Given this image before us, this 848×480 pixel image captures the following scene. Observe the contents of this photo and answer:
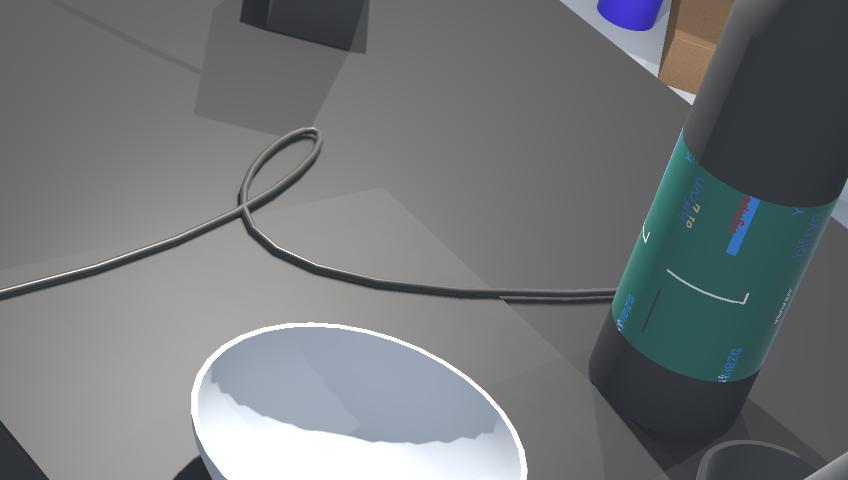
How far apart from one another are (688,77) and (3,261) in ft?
4.625

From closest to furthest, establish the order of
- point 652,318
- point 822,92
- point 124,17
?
point 822,92
point 652,318
point 124,17

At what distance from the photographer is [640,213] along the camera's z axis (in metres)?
1.446

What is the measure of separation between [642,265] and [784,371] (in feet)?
0.514

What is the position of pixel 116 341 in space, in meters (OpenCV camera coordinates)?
(-0.157, 0.052, 1.193)

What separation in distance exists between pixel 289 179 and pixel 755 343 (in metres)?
0.293

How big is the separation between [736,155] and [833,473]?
233 millimetres

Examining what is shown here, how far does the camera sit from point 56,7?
1.450 metres

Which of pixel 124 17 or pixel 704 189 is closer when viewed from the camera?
pixel 704 189

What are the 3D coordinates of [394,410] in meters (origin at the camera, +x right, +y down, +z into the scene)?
(-0.015, 0.086, 1.185)

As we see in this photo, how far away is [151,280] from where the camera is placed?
124.4cm

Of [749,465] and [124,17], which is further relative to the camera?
[124,17]

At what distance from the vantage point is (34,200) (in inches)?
50.27

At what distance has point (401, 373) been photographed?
118.8 cm

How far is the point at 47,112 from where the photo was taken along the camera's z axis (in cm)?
135.1

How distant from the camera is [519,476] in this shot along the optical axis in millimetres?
1127

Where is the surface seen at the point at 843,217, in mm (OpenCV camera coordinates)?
(501, -27, 2798)

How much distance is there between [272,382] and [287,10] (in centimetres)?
38.9

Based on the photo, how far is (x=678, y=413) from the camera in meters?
1.253

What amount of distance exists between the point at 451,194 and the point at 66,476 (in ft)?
1.247

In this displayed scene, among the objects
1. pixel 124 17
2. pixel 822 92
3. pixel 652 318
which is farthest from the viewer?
pixel 124 17

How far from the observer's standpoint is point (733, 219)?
1187 millimetres
